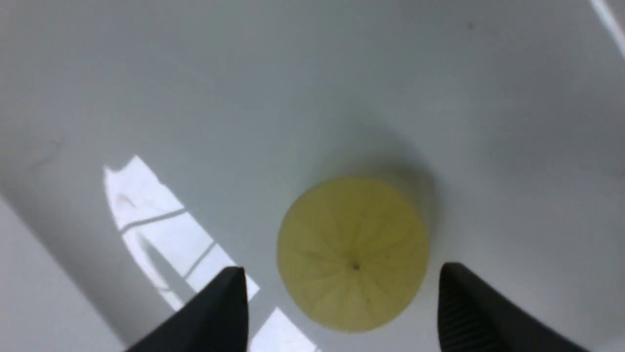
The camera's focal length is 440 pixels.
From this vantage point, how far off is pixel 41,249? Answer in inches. The depth is 9.6in.
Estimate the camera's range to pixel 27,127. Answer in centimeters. About 23.2cm from the camera.
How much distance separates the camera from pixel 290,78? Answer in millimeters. Approximately 191mm.
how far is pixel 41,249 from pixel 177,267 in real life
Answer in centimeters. Around 8.4cm, point to point.
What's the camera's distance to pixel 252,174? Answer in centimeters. 20.4cm from the camera.
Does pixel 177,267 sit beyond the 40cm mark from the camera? No
